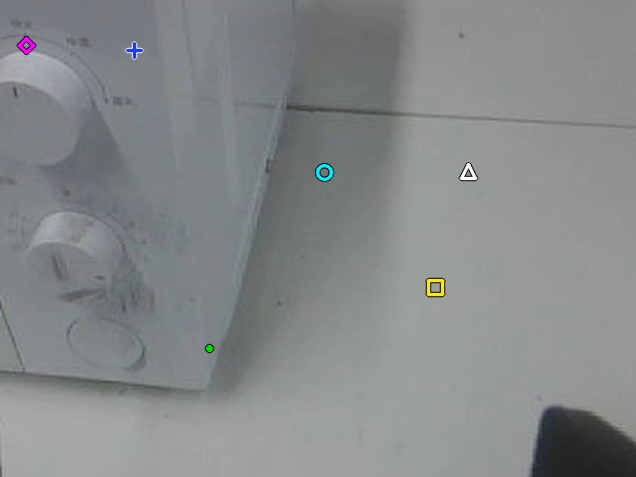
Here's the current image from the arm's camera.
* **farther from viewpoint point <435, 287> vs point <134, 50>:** point <435, 287>
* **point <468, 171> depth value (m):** 0.577
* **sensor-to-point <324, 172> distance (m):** 0.576
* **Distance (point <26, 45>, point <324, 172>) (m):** 0.288
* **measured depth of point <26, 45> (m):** 0.308
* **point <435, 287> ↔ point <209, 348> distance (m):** 0.143
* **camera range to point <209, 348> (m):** 0.422
